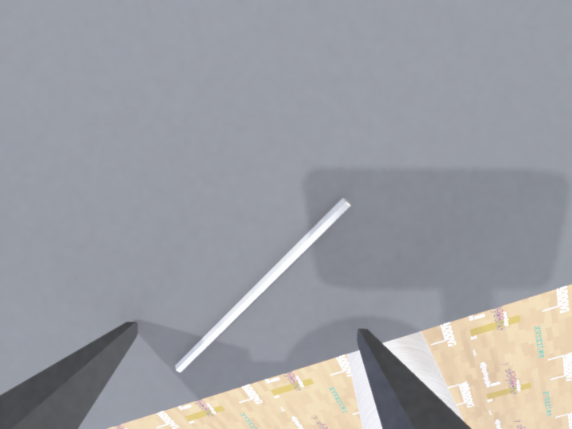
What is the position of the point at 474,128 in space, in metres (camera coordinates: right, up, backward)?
(0.046, 0.021, -0.085)

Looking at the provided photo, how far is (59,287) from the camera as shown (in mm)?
105

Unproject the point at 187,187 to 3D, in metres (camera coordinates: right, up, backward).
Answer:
(-0.026, 0.007, -0.091)

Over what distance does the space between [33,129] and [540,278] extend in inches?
5.71

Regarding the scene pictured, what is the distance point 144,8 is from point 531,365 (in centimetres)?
168.5

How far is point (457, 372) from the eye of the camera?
133.3 centimetres

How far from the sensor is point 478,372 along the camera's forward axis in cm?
133.6

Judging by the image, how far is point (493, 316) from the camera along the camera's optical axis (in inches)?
47.33

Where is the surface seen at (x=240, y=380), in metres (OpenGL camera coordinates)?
(-0.016, -0.060, -0.126)

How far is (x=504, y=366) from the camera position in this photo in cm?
132.1

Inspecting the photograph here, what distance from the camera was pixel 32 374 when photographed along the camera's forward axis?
12.2 centimetres

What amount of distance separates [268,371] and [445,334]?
4.285ft

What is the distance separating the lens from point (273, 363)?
0.400 ft

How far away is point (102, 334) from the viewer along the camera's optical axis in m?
0.114

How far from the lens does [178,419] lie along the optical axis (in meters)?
1.436

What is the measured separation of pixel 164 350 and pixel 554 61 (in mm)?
135

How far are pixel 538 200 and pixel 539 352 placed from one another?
5.120 feet
